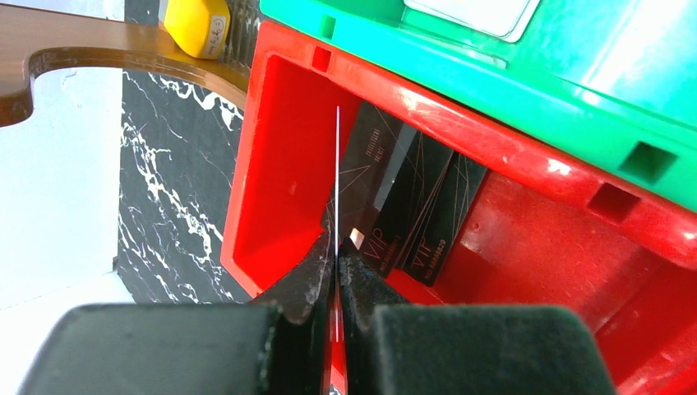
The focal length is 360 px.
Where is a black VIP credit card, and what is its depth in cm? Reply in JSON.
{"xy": [444, 218], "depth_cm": 17.5}
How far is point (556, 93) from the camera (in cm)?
7.5
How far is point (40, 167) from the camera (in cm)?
41.7
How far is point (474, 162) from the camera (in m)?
0.159
